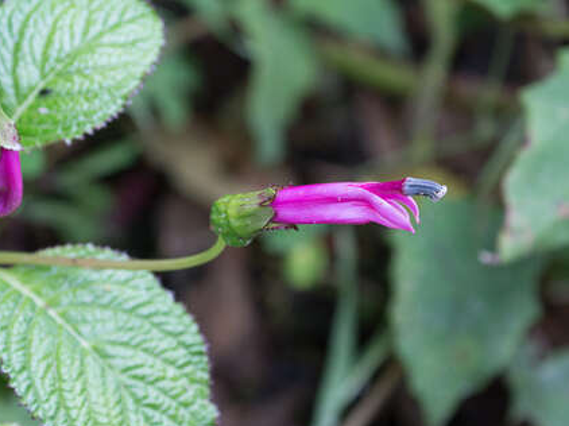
Lengthwise, the flower tube @ (321, 206) comes in at around 3.8 cm.
Measured from the camera, the flower stalk @ (81, 262) is 20.6 cm away.
The distance from the flower tube @ (321, 206) to the flower stalk @ (81, 262) is 4.5 cm.
The z-distance from the camera to the flower tube @ (321, 206) is 18.8 cm.
